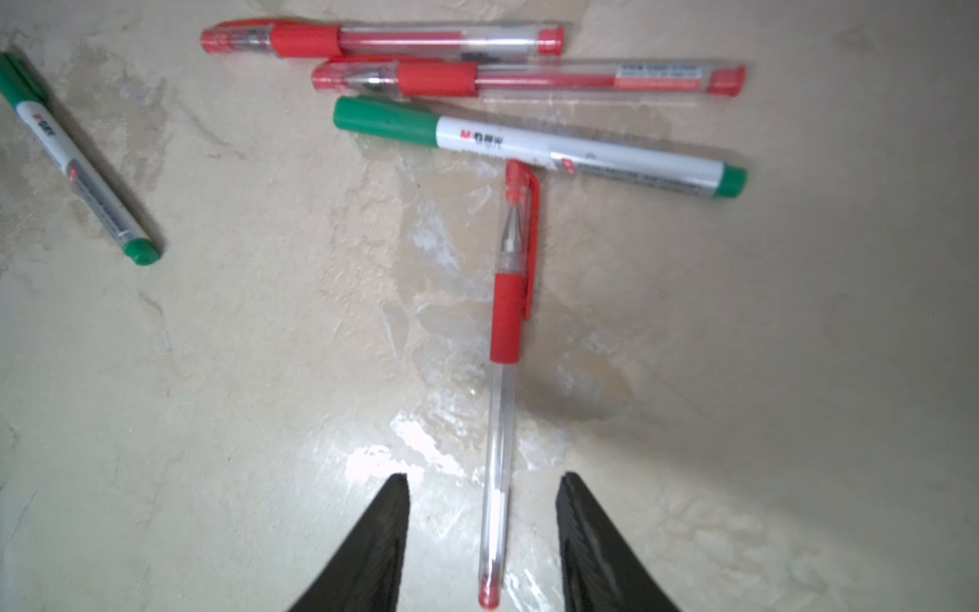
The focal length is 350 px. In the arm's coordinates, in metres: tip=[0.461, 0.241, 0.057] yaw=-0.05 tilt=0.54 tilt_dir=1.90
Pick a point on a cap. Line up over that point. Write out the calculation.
Cap: at (368, 116)
Spot straight below the gripper: (500, 447)
Offset right in the image ≈ -0.047 m
Offset up in the image ≈ 0.115 m
Image right, in the arm's axes = (cos(yaw), sin(yaw)) = (cos(-0.05), sin(-0.05)) = (0.999, -0.050)
Image up, in the arm's axes = (-sin(yaw), cos(yaw)) = (0.050, 0.999)
Move = offset right × image right + offset up × image up = -0.047 × (0.999, -0.050) + 0.115 × (0.050, 0.999) = (-0.041, 0.117) m
Target = tip + move = (0.461, 0.241) + (-0.041, 0.117) = (0.420, 0.358) m
Length of the move = √((-0.041)² + 0.117²) = 0.124 m
Lined up already (within 0.02 m)? 0.124 ≥ 0.02, so no
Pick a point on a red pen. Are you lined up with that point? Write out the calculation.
Red pen: at (280, 36)
Spot straight below the gripper: (500, 447)
Offset right in the image ≈ -0.085 m
Offset up in the image ≈ 0.148 m
Image right, in the arm's axes = (cos(yaw), sin(yaw)) = (cos(-0.05), sin(-0.05)) = (0.999, -0.050)
Image up, in the arm's axes = (-sin(yaw), cos(yaw)) = (0.050, 0.999)
Move = offset right × image right + offset up × image up = -0.085 × (0.999, -0.050) + 0.148 × (0.050, 0.999) = (-0.078, 0.152) m
Target = tip + move = (0.461, 0.241) + (-0.078, 0.152) = (0.383, 0.393) m
Length of the move = √((-0.078)² + 0.152²) = 0.171 m
Lined up (within 0.02 m)? 0.171 ≥ 0.02, so no
